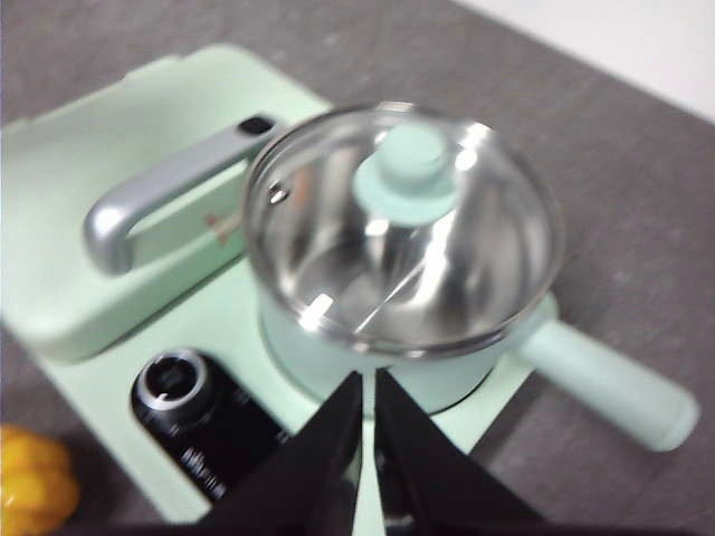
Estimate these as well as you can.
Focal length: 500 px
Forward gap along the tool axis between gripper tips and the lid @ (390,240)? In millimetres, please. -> Approximately 181 millimetres
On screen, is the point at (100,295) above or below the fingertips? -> Above
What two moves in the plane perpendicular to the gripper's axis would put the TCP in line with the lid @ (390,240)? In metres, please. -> 0.014 metres to the right / 0.022 metres down
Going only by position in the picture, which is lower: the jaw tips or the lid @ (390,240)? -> The jaw tips
